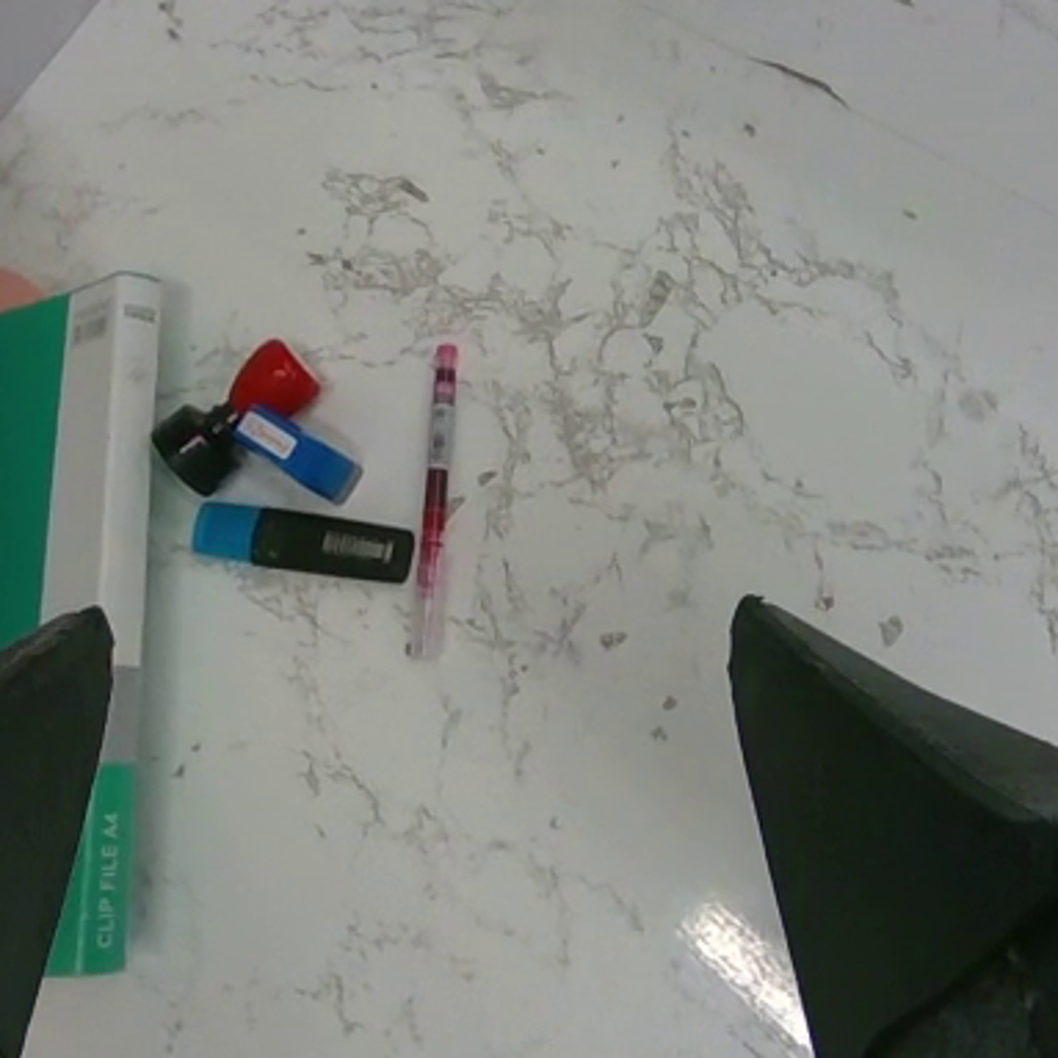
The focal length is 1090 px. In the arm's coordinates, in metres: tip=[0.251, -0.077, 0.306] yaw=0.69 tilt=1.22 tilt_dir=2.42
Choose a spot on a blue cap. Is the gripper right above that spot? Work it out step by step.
Blue cap: at (222, 531)
Spot straight below the gripper: (732, 762)
Error right in the picture ≈ -0.215 m
Error up in the picture ≈ 0.107 m
Picture right, in the arm's axes = (cos(yaw), sin(yaw)) = (cos(0.69), sin(0.69)) = (0.771, 0.637)
Picture up, in the arm's axes = (-sin(yaw), cos(yaw)) = (-0.637, 0.771)
Move = error right × picture right + error up × picture up = -0.215 × (0.771, 0.637) + 0.107 × (-0.637, 0.771) = (-0.234, -0.054) m
Goal = tip + move = (0.251, -0.077) + (-0.234, -0.054) = (0.017, -0.131) m
Length of the move = √((-0.234)² + (-0.054)²) = 0.240 m
Lined up (within 0.02 m)? 0.240 ≥ 0.02, so no
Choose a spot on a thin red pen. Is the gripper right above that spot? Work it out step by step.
Thin red pen: at (432, 490)
Spot straight below the gripper: (732, 762)
Error right in the picture ≈ -0.115 m
Error up in the picture ≈ 0.118 m
Picture right, in the arm's axes = (cos(yaw), sin(yaw)) = (cos(0.69), sin(0.69)) = (0.771, 0.637)
Picture up, in the arm's axes = (-sin(yaw), cos(yaw)) = (-0.637, 0.771)
Move = error right × picture right + error up × picture up = -0.115 × (0.771, 0.637) + 0.118 × (-0.637, 0.771) = (-0.164, 0.018) m
Goal = tip + move = (0.251, -0.077) + (-0.164, 0.018) = (0.087, -0.059) m
Length of the move = √((-0.164)² + 0.018²) = 0.165 m
Lined up (within 0.02 m)? 0.165 ≥ 0.02, so no
